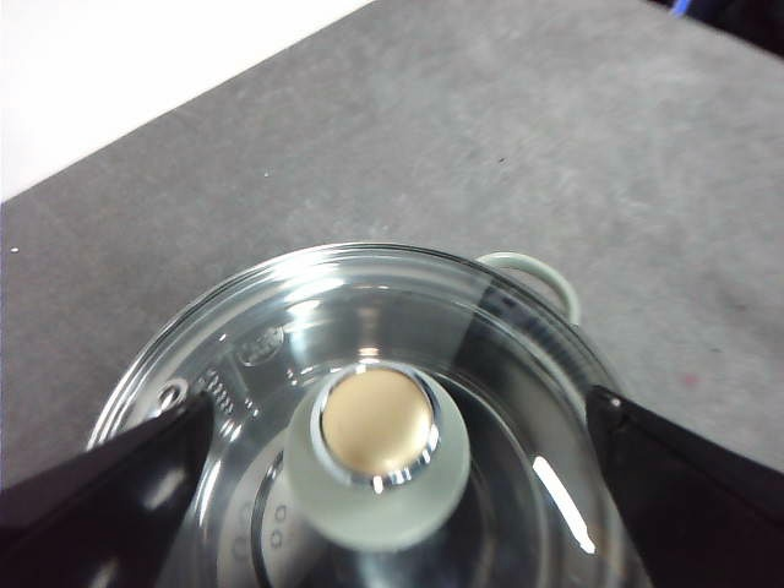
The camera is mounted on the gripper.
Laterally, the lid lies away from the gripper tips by 0.6 cm to the right.
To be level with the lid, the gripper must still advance 6.7 cm.
